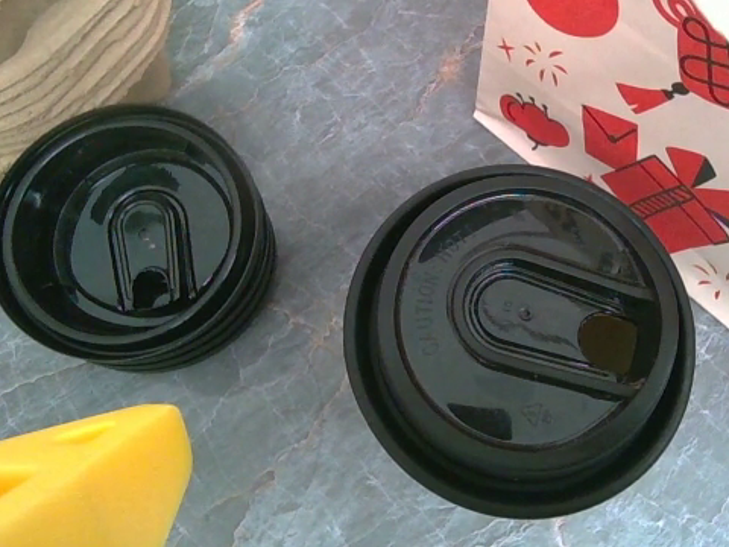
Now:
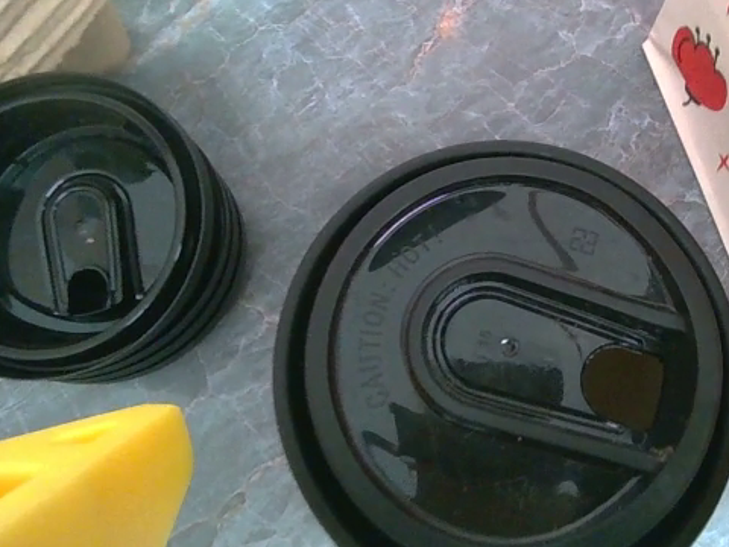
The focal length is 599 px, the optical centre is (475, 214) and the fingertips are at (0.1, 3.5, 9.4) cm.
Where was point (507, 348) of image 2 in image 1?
[524, 314]
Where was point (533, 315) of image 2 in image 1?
[542, 290]
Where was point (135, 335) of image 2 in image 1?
[190, 328]
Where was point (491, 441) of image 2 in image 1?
[516, 378]
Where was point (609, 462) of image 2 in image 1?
[600, 391]
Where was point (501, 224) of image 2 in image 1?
[516, 226]
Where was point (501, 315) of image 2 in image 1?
[519, 290]
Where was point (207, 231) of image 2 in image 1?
[258, 239]
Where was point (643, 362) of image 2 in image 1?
[622, 326]
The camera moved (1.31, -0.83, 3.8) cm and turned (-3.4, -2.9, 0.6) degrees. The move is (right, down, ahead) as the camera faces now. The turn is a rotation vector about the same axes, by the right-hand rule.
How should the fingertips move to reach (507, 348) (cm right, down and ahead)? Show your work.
In image 1: (524, 314)
Lens distortion: small
Corrected for the turn = (524, 314) rotated by (3.4, 2.9, -0.6) degrees = (555, 278)
Parallax in y = 278 − 348 = -70 px
Pixels from centre = 278 − 214 = 64 px
Depth = (focal length × move down − pixels from centre × move ahead) / parallax = (599 × (-0.83) − 64 × 3.8) / (-70) = (-497.17 − 243.2) / (-70) = -740.37 / (-70) = 10.6 cm
Right of the camera = (x − centre x) × depth / focal length = (507 − 475) × 10.6 / 599 = 0.6 cm
Down from the camera = (y − centre y) × depth / focal length = (348 − 214) × 10.6 / 599 = 2.4 cm
Offset = (right, down, depth) − fingertips = (0.6, 2.4, 10.6) − (0.1, 3.5, 9.4) = (0.5, -1.1, 1.2) cm
Between the fingers? no
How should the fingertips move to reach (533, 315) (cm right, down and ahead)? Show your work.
In image 1: (542, 290)
Lens distortion: small
Corrected for the turn = (542, 290) rotated by (3.4, 2.9, -0.6) degrees = (573, 254)
Parallax in y = 254 − 315 = -61 px
Pixels from centre = 254 − 214 = 40 px
Depth = (focal length × move down − pixels from centre × move ahead) / parallax = (599 × (-0.83) − 40 × 3.8) / (-61) = (-497.17 − 152) / (-61) = -649.17 / (-61) = 10.6 cm
Right of the camera = (x − centre x) × depth / focal length = (533 − 475) × 10.6 / 599 = 1.0 cm
Down from the camera = (y − centre y) × depth / focal length = (315 − 214) × 10.6 / 599 = 1.8 cm
Offset = (right, down, depth) − fingertips = (1.0, 1.8, 10.6) − (0.1, 3.5, 9.4) = (0.9, -1.7, 1.2) cm
Between the fingers? no
